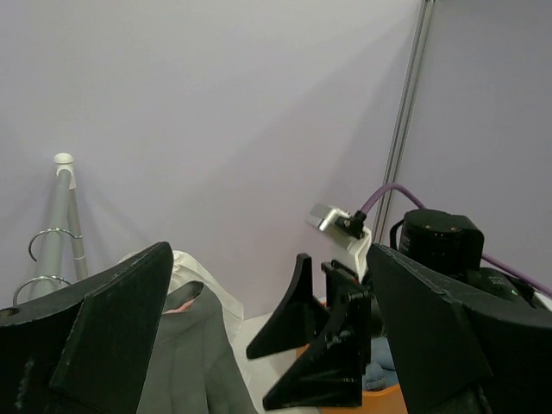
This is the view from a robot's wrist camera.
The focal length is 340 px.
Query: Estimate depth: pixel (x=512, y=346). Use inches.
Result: It's 2.4 inches away.
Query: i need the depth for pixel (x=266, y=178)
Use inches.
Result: Approximately 33.9 inches.
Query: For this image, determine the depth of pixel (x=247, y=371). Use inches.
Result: 33.4 inches or so.
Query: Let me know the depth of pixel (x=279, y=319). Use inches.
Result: Maybe 13.8 inches.
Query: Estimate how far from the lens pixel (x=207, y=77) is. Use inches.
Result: Looks like 27.1 inches.
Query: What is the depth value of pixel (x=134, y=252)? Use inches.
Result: Roughly 29.9 inches.
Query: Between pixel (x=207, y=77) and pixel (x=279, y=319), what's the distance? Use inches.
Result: About 21.1 inches.
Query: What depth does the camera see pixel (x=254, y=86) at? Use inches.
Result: 29.5 inches or so.
